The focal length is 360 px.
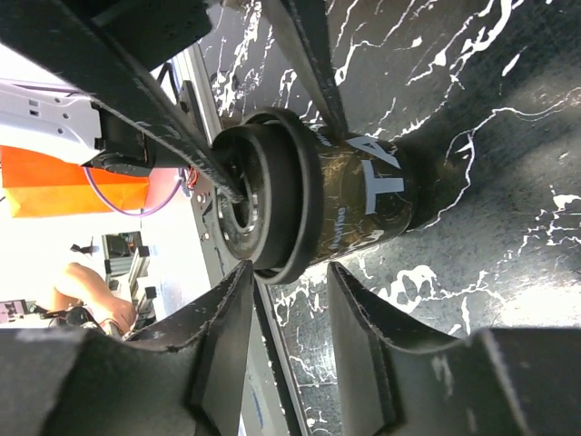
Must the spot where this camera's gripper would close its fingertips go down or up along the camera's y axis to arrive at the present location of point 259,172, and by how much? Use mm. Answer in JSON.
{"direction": "up", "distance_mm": 42}

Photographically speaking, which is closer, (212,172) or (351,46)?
(212,172)

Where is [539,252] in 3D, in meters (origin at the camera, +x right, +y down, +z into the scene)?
(0.113, 0.014, 0.162)

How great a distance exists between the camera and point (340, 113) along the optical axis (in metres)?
0.166

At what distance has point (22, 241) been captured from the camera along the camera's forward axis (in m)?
2.954

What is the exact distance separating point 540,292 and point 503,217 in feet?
0.126

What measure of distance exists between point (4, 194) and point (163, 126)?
839 millimetres

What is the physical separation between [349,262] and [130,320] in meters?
0.838

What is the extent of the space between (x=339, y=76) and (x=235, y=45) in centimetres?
19.4

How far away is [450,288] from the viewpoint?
0.202 metres

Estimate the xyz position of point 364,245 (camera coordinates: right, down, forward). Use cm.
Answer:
(3.9, 1.3, 20.0)

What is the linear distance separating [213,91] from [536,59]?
0.385m

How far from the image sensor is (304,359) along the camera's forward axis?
33.7 centimetres

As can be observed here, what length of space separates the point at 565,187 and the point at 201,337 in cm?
16.2

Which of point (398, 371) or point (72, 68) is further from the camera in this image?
point (72, 68)

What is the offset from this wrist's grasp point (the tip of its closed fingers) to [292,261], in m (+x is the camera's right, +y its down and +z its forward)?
(0.001, -0.002, 0.011)

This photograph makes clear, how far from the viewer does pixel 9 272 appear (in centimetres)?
287.3

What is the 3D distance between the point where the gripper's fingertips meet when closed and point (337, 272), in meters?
0.030

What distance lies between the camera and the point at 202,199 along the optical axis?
0.511 metres

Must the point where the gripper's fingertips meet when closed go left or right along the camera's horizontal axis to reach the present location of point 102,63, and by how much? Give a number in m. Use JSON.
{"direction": "left", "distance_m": 0.060}

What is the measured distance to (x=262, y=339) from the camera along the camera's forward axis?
40.2 centimetres

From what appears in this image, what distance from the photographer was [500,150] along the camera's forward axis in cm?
17.3

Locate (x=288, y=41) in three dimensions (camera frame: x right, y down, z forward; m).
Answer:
(-0.003, -0.078, 0.153)

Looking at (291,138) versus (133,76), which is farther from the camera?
(291,138)

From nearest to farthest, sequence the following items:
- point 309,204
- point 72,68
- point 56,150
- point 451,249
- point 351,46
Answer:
1. point 72,68
2. point 309,204
3. point 451,249
4. point 351,46
5. point 56,150

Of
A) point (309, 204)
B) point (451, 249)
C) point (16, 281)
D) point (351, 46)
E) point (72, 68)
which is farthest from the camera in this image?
point (16, 281)

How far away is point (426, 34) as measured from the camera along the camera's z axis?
0.201 metres
